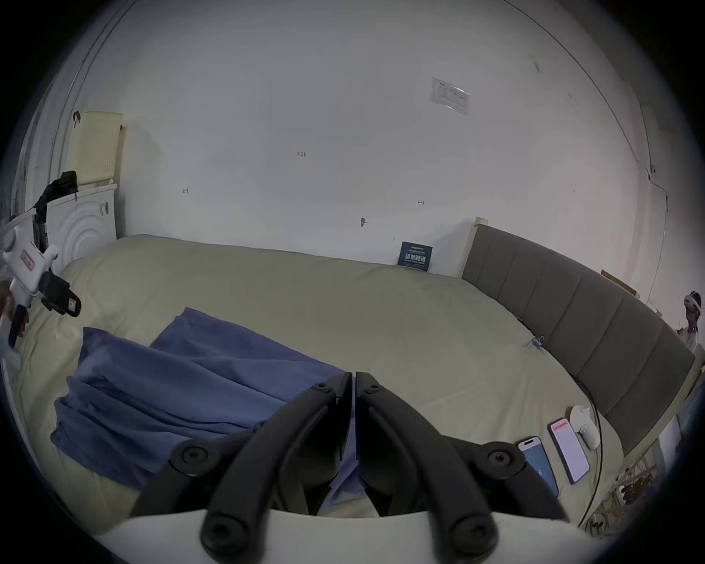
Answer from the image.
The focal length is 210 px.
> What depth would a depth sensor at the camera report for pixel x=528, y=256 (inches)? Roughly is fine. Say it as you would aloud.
twenty-three inches
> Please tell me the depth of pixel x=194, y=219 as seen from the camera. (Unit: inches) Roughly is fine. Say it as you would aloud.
thirty-four inches
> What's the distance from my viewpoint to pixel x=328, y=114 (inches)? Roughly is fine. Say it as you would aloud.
twenty-nine inches
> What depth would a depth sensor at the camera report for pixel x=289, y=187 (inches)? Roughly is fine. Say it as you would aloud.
thirty-five inches
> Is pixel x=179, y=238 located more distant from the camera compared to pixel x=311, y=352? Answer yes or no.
yes
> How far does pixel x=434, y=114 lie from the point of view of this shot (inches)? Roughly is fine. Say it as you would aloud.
thirty inches
